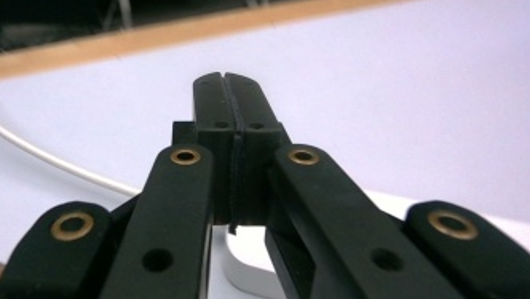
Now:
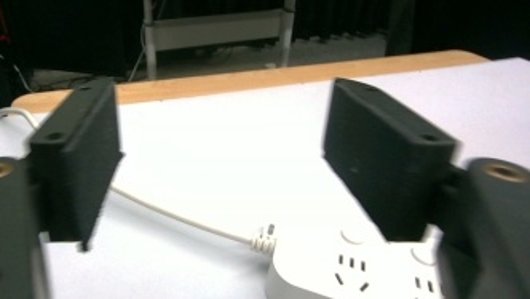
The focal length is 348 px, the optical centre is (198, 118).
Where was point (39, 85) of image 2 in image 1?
[8, 41]
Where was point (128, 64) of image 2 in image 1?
[101, 11]
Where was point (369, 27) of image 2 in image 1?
out of view
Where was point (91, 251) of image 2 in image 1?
hidden
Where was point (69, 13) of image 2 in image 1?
out of view
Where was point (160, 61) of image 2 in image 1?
[135, 6]
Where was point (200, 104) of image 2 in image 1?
[161, 59]
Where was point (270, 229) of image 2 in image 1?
hidden
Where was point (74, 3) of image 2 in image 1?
out of view
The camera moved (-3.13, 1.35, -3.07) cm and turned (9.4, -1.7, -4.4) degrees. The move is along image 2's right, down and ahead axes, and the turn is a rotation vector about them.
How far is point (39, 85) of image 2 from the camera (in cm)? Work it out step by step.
In image 1: (8, 41)
Lens distortion: small
With the camera's turn undone = (8, 41) rotated by (-9.4, 1.7, 4.4) degrees = (30, 87)
Shift in x = 30 - 39 = -9 px, too small to triangulate
Depth ≈ 199.8 cm
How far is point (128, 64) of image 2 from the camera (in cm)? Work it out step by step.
In image 1: (101, 11)
Lens distortion: small
With the camera's turn undone = (101, 11) rotated by (-9.4, 1.7, 4.4) degrees = (121, 65)
Shift in x = 121 - 128 = -7 px, too small to triangulate
Depth ≈ 213.5 cm
